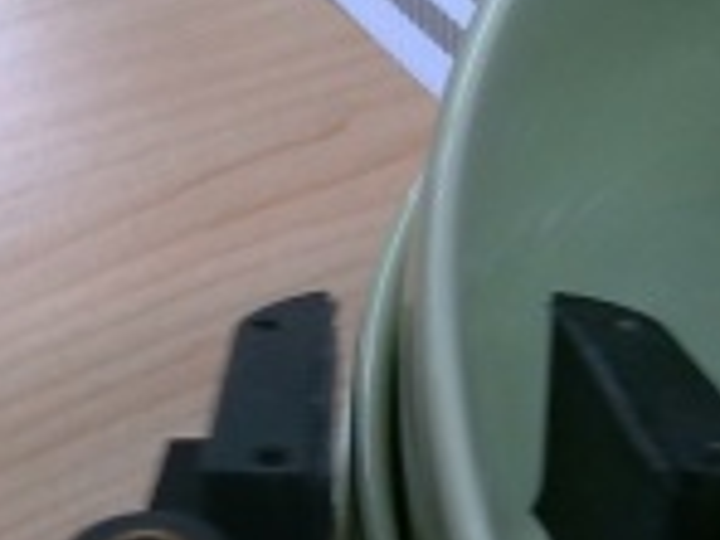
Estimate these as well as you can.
Estimate depth: point (678, 177). [centimeters] A rough figure will do. Say it as you would aloud.
Thirteen centimetres

Can you estimate how far point (231, 31) is from point (513, 12)? [centimeters] A rough figure will do. Say it as you would aloud.
Twenty centimetres

Measured from the camera, is point (231, 31) farther than point (85, 347)?
Yes

